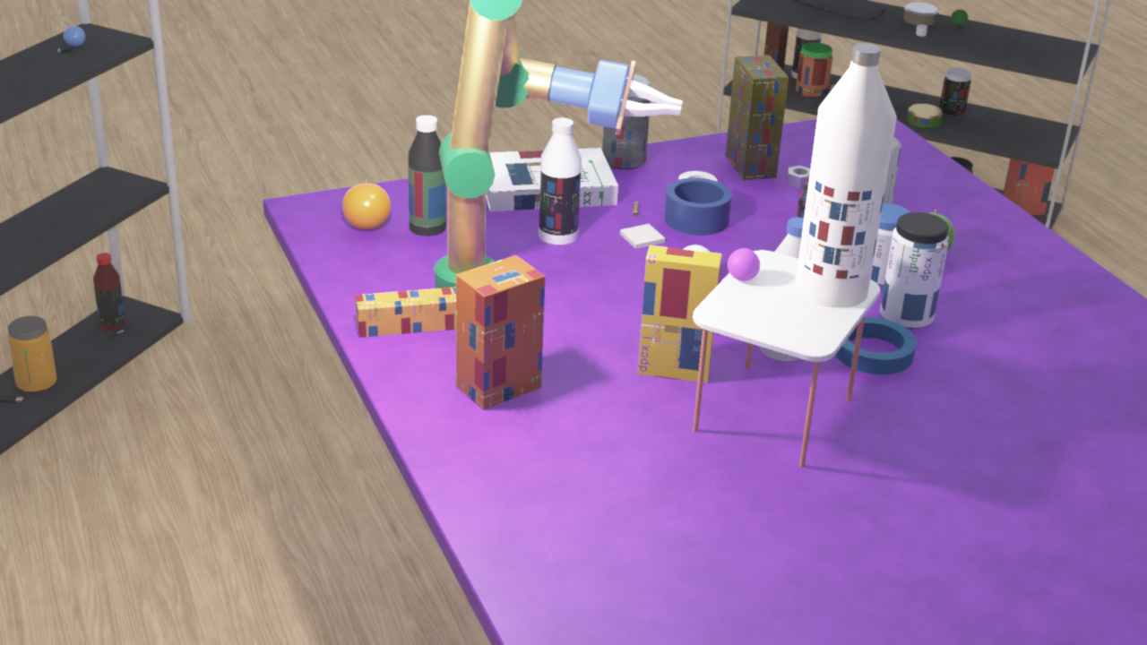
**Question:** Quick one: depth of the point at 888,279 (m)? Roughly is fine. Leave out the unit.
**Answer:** 2.1

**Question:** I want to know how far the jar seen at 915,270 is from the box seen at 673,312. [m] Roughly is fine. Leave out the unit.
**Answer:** 0.4

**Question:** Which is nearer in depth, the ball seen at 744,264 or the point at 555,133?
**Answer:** ball seen at 744,264

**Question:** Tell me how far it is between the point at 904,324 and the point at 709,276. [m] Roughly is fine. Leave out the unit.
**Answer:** 0.4

